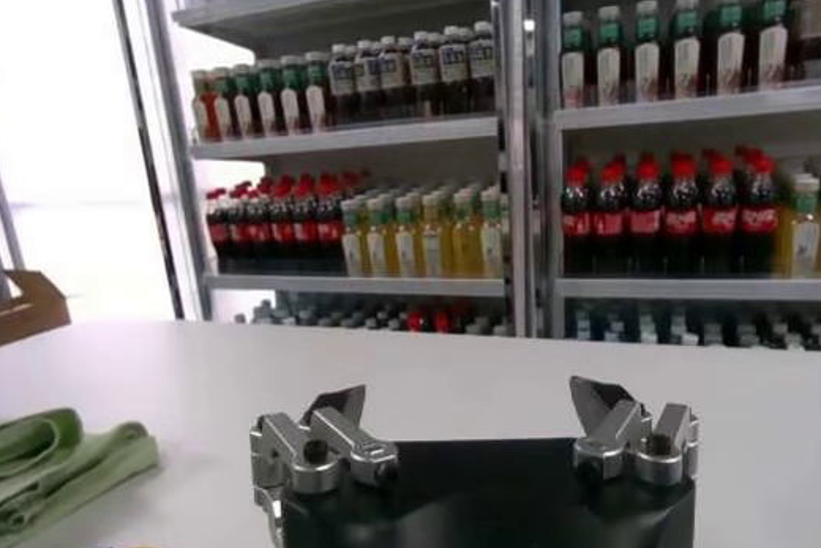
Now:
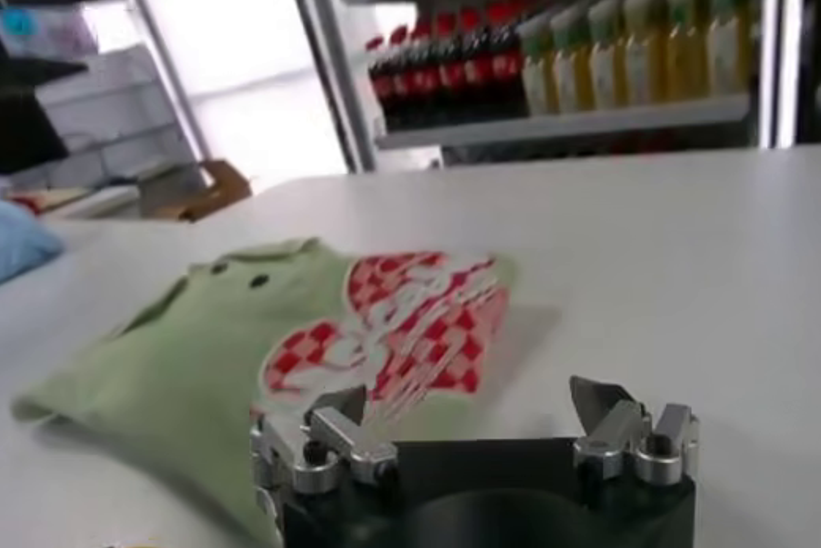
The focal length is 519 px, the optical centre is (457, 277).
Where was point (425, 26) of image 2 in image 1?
[266, 186]
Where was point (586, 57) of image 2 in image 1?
[394, 234]
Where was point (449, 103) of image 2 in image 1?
[278, 255]
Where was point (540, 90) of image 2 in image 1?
[356, 255]
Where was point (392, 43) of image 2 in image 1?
[232, 196]
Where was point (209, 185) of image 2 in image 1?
[14, 296]
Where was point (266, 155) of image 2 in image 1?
[91, 272]
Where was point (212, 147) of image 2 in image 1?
[25, 259]
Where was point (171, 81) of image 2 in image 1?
out of view
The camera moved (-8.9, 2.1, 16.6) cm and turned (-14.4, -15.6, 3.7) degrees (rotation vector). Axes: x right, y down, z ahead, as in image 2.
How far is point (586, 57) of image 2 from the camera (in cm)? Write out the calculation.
Match in image 1: (394, 234)
Lens distortion: small
Corrected for the turn = (394, 234) rotated by (14.4, 15.6, -3.7) degrees = (530, 96)
Disparity in x = 530 - 586 = -56 px
Pixels from centre = 530 - 457 = 73 px
Depth = (focal length × move right - pixels from centre × move ahead) / disparity = (519 × (-8.9) - 73 × 16.6) / (-56) = (-4619.1 - 1211.8) / (-56) = -5830.9 / (-56) = 104.1 cm
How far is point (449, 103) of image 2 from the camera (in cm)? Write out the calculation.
Match in image 1: (278, 255)
Lens distortion: small
Corrected for the turn = (278, 255) rotated by (14.4, 15.6, -3.7) degrees = (417, 131)
Disparity in x = 417 - 449 = -32 px
Pixels from centre = 417 - 457 = -40 px
Depth = (focal length × move right - pixels from centre × move ahead) / disparity = (519 × (-8.9) - (-40) × 16.6) / (-32) = (-4619.1 - (-664)) / (-32) = -3955.1 / (-32) = 123.6 cm
